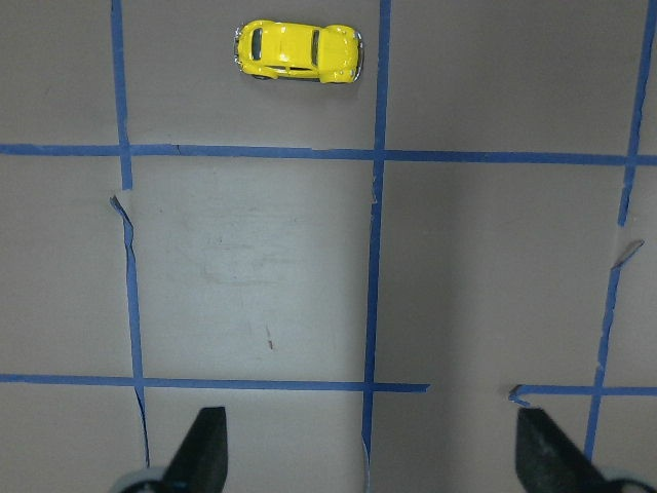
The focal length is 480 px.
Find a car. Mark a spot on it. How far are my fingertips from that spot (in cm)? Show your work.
Where the fingertips would meet: pixel (368, 419), depth ≈ 16.0 cm
Car: pixel (272, 50), depth ≈ 40.6 cm
Forward = object depth - fingertip depth = 40.6 - 16.0 = 24.6 cm
Right of the fingertips ≈ -6.3 cm
Down from the fingertips ≈ -22.6 cm
Distance = √(forward² + right² + down²) = √(24.6² + (-6.3)² + (-22.6)²) = 34.0 cm
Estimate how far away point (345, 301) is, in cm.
48.4
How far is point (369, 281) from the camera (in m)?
0.480
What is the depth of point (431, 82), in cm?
44.1
